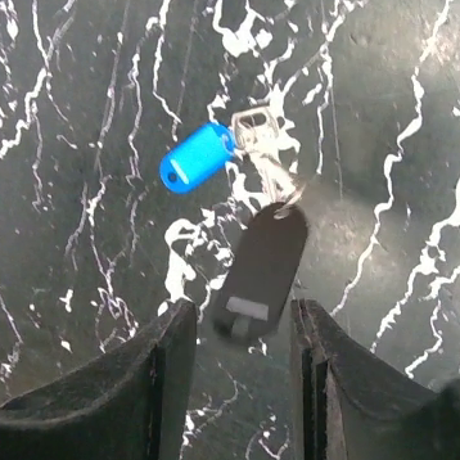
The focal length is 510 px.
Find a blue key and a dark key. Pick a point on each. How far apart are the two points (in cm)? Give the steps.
Blue key: pixel (207, 149), depth ≈ 26.4 cm
Dark key: pixel (282, 226), depth ≈ 26.3 cm
Difference in the image plane ≈ 5.6 cm
Depth difference = 26.4 - 26.3 = 0.1 cm
Straight-line distance = √(difference in the image plane² + depth difference²) = √(5.6² + 0.1²) = 5.6 cm
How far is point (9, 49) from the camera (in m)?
0.286
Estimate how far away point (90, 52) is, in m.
0.272
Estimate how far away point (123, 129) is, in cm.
28.0
